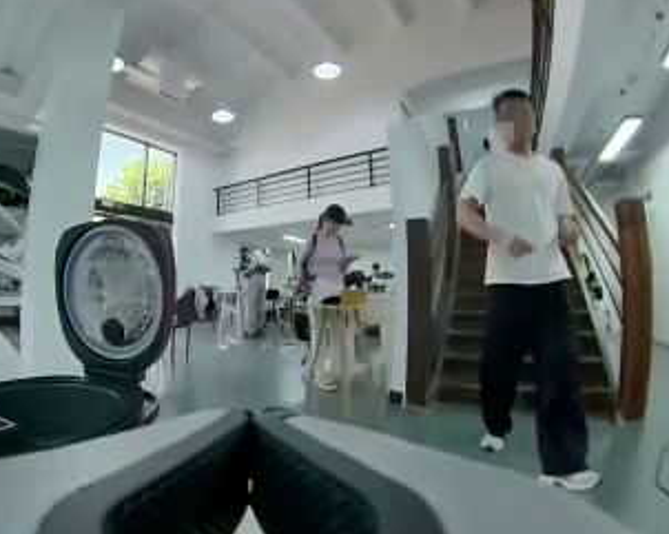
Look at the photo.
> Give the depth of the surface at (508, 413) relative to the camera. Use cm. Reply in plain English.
The distance from the camera to the surface at (508, 413) is 163.6 centimeters.
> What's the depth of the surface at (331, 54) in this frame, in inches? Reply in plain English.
The depth of the surface at (331, 54) is 245.8 inches.
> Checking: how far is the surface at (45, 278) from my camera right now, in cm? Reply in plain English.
The range from the camera to the surface at (45, 278) is 103.7 centimeters.
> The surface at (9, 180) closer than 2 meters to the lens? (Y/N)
Y
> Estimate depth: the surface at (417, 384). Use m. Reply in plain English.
Seen from the camera, the surface at (417, 384) lies at a depth of 2.279 meters.
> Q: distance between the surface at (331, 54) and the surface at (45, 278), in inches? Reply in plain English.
The direct distance between the surface at (331, 54) and the surface at (45, 278) works out to 275.3 inches.
